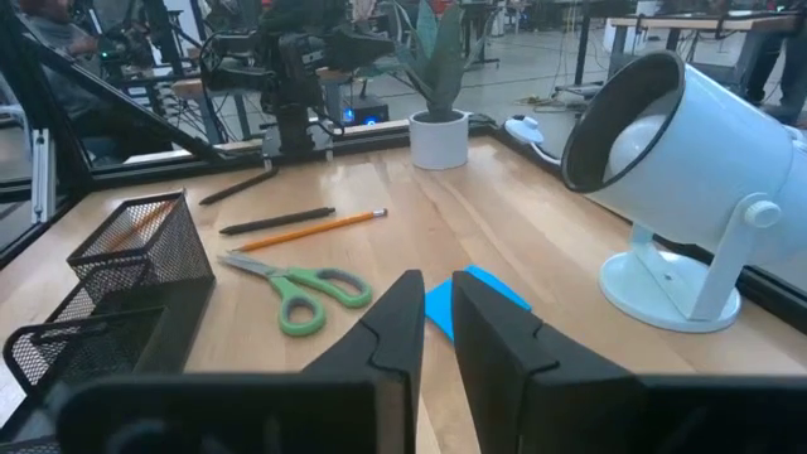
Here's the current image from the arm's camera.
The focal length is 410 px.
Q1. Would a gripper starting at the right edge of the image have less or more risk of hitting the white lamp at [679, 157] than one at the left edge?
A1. More

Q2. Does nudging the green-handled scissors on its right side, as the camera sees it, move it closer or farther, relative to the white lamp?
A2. Farther

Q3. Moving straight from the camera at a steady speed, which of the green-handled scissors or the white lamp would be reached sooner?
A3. The white lamp

